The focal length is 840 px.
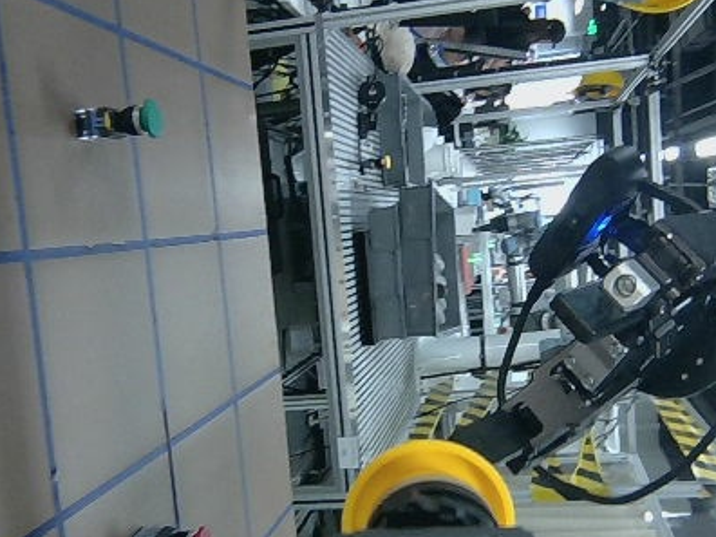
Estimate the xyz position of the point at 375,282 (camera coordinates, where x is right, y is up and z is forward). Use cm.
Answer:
(4.6, -3.9, 224.3)

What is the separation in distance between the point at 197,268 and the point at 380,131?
1401 mm

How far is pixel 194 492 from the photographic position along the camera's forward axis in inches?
42.09

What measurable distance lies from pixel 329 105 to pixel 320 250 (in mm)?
344

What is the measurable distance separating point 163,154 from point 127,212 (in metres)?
0.136

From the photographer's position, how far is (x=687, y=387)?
39.5 cm

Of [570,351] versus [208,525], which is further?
[208,525]

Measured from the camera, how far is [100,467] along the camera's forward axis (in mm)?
845

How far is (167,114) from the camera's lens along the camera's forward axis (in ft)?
3.573

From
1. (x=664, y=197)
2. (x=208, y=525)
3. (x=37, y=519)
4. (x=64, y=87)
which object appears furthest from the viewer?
(x=208, y=525)

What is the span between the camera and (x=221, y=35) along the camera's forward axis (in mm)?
1327

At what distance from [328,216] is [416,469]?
1828 mm

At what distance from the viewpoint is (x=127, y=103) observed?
0.984 metres

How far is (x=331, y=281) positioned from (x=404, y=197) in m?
0.358

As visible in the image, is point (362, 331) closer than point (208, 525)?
No

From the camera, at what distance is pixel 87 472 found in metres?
0.821

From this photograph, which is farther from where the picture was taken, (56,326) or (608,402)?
(56,326)

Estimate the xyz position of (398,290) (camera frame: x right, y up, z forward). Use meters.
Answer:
(0.108, -0.058, 2.230)

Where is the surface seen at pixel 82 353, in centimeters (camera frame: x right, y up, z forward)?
(-27.2, -8.4, 83.1)

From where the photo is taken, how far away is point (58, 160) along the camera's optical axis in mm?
825

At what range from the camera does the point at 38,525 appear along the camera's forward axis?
2.397 feet

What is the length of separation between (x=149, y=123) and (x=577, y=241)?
1.787 feet

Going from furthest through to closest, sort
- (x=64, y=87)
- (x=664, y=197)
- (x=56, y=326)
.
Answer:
(x=64, y=87) > (x=56, y=326) > (x=664, y=197)
